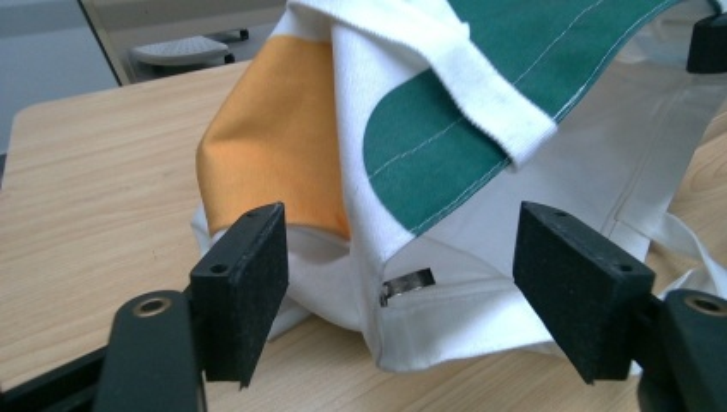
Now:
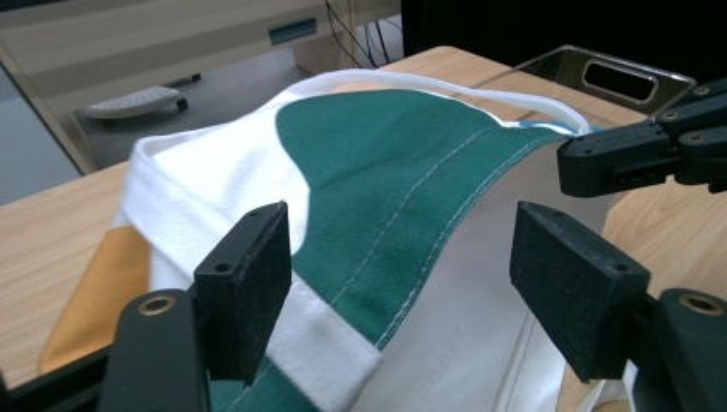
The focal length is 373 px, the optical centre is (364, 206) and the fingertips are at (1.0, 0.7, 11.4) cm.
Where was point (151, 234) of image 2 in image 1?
[340, 13]
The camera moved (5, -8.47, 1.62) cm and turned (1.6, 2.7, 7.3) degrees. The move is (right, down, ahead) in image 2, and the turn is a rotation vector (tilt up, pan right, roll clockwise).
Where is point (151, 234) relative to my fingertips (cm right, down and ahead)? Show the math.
Same point in image 1: (340, 13)
Lens distortion: small
With the camera's turn undone = (340, 13) rotated by (-1.6, -2.7, -7.3) degrees = (299, 31)
Shift in y = 31 - 234 = -203 px
Pixels from centre = 31 - 206 = -175 px
Depth = (focal length * move down - pixels from centre * move ahead) / shift = (373 * (-8.47) - (-175) * 1.62) / (-203) = (-3159.31 - (-283.5)) / (-203) = -2875.81 / (-203) = 14.2 cm
Right of the camera = (x - centre x) * depth / focal length = (151 - 364) * 14.2 / 373 = -8.1 cm
Down from the camera = (y - centre y) * depth / focal length = (234 - 206) * 14.2 / 373 = 1.1 cm
From the fingertips = (right, down, depth) - fingertips = (-8.1, 1.1, 14.2) - (1.0, 0.7, 11.4) = (-9.1, 0.4, 2.8) cm
If I closed now, would that point be between the fingertips? no
